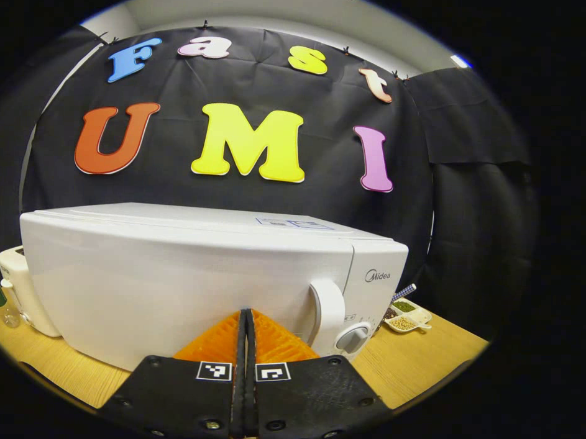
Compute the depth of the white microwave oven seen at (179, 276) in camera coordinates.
4.3 in.
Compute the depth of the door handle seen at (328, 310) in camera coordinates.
4.7 in.
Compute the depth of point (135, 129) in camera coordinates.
15.8 in.
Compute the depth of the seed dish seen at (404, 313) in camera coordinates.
14.7 in.
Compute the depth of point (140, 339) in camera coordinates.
3.9 in.
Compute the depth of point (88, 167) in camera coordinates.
13.1 in.
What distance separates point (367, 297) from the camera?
6.1 in.
